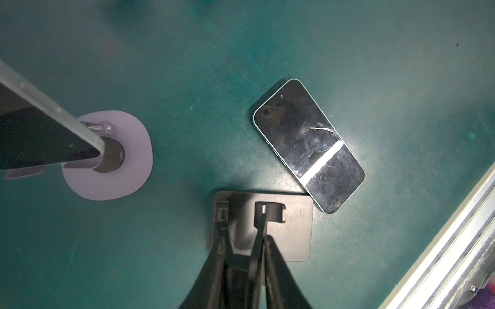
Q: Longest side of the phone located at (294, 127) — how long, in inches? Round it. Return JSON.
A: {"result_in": 6}
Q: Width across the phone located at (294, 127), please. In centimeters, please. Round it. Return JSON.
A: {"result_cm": 7}
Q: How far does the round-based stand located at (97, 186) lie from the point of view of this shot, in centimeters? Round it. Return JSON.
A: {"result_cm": 17}
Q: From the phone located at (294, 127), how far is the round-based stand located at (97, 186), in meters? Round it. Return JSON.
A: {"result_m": 0.21}
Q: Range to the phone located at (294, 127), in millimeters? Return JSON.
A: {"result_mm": 199}
